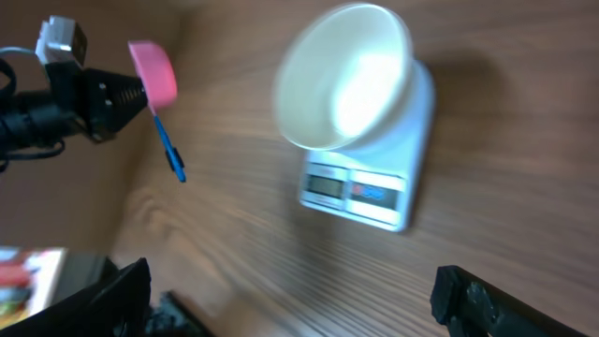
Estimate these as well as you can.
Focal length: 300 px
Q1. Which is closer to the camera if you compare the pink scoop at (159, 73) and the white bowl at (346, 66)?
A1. Should be the pink scoop.

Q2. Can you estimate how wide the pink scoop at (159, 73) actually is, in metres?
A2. 0.034 m or so.

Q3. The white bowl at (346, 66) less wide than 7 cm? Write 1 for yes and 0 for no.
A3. 0

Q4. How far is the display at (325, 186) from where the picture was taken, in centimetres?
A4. Maybe 40.8 cm.

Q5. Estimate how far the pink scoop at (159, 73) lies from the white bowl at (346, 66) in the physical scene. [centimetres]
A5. I'd say 22.8 cm.

